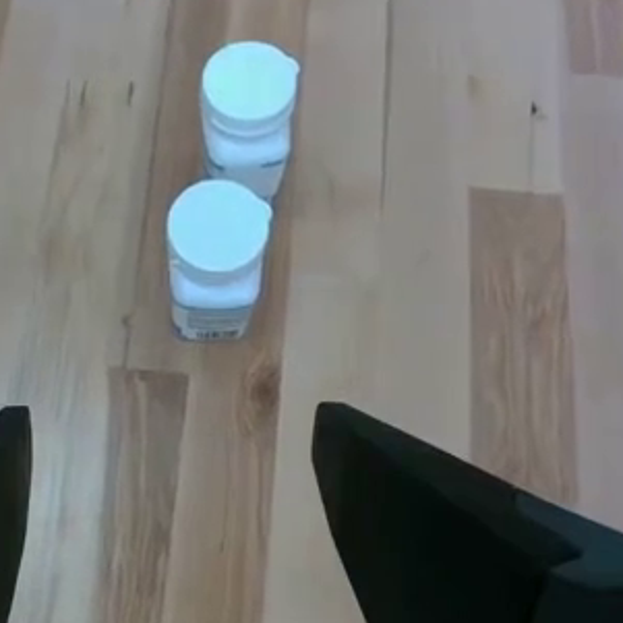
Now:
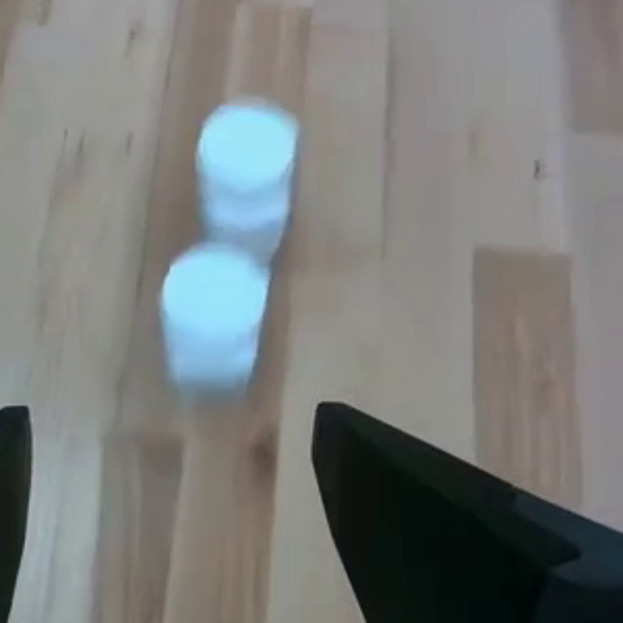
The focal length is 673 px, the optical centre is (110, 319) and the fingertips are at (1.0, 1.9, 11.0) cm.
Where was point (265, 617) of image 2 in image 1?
[268, 547]
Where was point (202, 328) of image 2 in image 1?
[205, 266]
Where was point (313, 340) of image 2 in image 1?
[313, 281]
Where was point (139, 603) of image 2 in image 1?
[147, 527]
